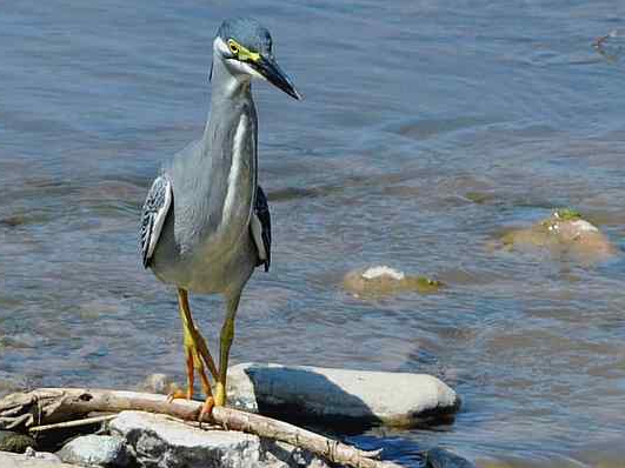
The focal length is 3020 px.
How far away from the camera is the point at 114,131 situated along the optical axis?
21.6 metres

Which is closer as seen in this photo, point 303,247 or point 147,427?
point 147,427

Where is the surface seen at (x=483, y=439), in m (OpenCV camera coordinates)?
(0.71, 0.85, 12.58)

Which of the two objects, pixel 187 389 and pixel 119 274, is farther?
pixel 119 274

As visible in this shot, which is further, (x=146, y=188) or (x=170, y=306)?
(x=146, y=188)

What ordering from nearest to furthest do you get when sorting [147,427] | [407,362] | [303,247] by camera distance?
1. [147,427]
2. [407,362]
3. [303,247]

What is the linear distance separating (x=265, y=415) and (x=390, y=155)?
856 centimetres

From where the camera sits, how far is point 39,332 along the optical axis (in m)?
14.5

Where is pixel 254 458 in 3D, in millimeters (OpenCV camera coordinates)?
(-213, 826, 11140)

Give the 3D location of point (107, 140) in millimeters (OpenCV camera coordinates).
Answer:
(-1435, -655, 21162)

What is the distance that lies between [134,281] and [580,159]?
225 inches

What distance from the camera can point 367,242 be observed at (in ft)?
58.6

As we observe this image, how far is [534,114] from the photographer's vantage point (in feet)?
76.3

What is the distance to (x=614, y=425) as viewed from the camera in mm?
12939

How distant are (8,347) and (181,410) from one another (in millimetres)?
2623

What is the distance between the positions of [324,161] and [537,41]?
6.88 metres

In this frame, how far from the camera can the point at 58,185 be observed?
63.7 feet

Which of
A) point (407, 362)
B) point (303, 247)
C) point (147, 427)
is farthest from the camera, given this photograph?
point (303, 247)

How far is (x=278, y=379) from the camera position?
507 inches

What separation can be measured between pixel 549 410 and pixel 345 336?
6.50 feet

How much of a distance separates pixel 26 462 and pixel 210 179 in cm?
171

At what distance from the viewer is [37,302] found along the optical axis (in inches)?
602

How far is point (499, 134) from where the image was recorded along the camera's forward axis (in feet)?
73.1
